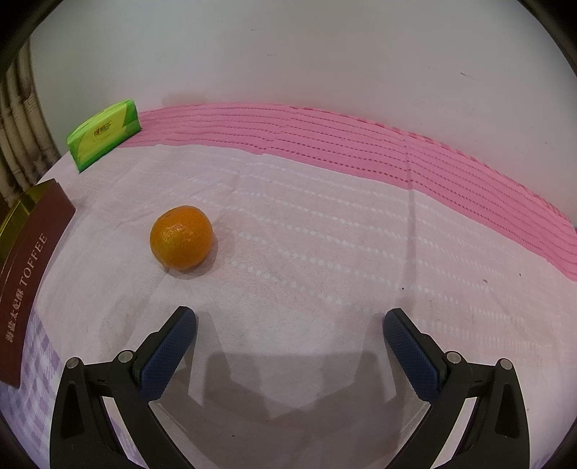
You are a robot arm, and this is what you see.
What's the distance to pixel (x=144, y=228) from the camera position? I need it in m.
That's 0.147 meters.
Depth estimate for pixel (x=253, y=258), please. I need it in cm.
13.3 centimeters.
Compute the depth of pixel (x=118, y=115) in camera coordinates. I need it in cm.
Its depth is about 22.7 centimeters.
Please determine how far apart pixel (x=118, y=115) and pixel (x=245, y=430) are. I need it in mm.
Around 411 millimeters.
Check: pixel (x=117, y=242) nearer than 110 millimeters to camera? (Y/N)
N
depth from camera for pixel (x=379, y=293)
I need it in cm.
I'd say 11.9 centimeters.
